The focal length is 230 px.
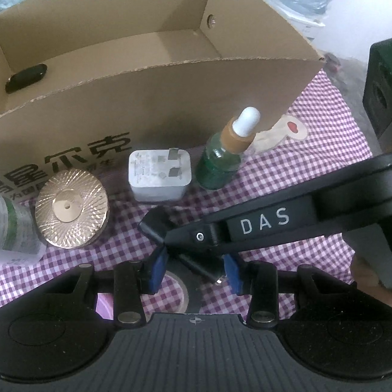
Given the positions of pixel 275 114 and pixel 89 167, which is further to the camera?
pixel 275 114

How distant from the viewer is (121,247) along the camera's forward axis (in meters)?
0.176

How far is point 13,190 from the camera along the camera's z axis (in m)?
0.139

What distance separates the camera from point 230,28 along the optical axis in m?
0.236

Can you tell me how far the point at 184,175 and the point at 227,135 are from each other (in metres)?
0.040

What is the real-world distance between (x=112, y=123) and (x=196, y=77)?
0.058 meters

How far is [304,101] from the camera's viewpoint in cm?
26.9

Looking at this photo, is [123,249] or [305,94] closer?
[123,249]

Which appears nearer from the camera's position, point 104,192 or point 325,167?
point 104,192

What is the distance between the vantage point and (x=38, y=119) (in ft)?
0.304

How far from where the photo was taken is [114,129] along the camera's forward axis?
0.137m

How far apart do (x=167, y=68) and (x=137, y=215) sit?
0.121m

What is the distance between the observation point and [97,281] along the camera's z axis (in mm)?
89

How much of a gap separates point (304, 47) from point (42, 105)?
0.207 m

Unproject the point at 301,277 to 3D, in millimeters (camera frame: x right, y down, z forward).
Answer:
(45, 35, 84)

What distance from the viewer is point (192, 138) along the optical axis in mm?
197

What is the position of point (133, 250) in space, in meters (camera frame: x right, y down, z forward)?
(-0.051, 0.044, 0.178)

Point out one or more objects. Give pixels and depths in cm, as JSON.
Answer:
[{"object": "checked cloth", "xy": [301, 156], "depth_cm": 22.9}, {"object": "cardboard box", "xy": [147, 102], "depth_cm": 12.6}, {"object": "tape roll", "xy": [192, 294], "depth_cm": 17.3}]
